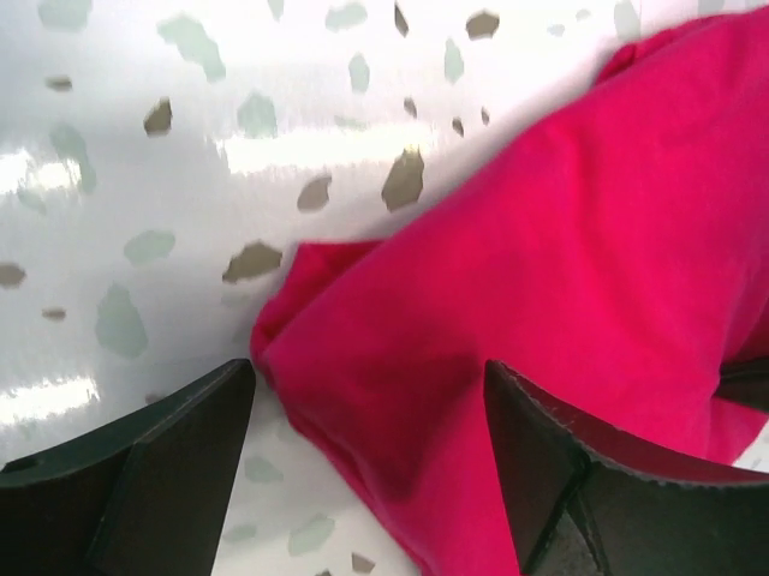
- the soft matte cloth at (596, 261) fingertip range: 93 millimetres
